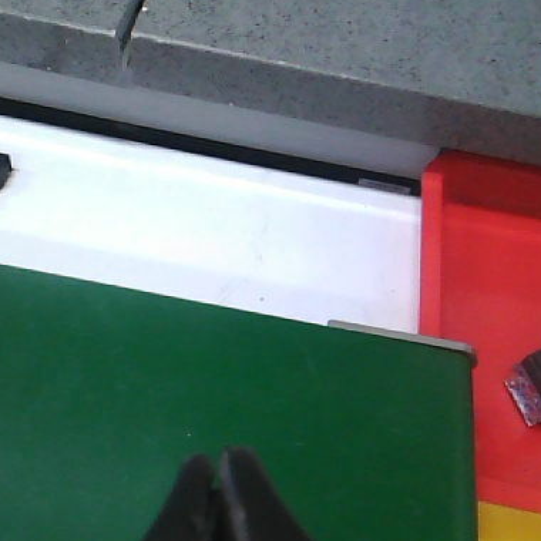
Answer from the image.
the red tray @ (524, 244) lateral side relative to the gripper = right
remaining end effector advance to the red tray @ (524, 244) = 0.390 meters
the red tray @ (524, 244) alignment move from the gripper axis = right by 0.216 meters, then down by 0.056 meters
